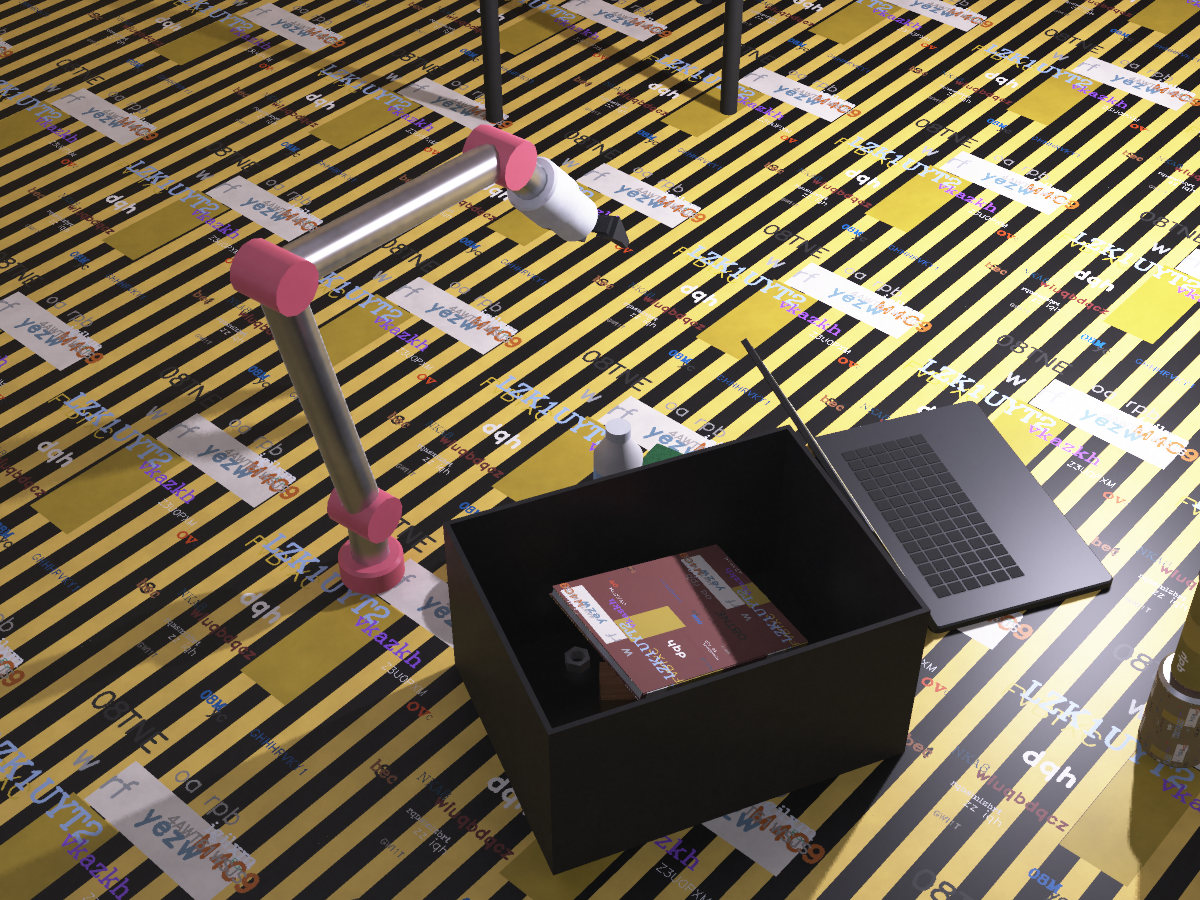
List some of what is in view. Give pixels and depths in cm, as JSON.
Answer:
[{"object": "laptop", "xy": [955, 512], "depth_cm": 208.0}]

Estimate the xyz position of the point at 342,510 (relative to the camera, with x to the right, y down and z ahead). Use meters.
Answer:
(-0.289, 0.068, 1.933)

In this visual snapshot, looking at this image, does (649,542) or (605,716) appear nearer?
(605,716)

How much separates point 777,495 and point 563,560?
0.260 m

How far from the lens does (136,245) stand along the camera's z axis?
2.520 m

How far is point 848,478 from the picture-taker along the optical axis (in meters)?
2.127

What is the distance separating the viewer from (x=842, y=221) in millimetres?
2564

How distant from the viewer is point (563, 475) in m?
2.149

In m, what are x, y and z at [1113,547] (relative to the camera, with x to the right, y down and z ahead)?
(0.612, 0.116, 2.053)

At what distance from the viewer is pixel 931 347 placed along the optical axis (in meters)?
2.339

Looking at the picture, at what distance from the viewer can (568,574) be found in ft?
6.200

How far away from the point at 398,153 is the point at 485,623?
3.961ft

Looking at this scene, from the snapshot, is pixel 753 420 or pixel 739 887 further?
pixel 753 420

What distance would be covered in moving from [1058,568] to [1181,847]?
1.258ft

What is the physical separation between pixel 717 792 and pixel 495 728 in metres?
0.241

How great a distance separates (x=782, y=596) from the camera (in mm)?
1990

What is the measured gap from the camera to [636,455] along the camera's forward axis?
201.5 cm
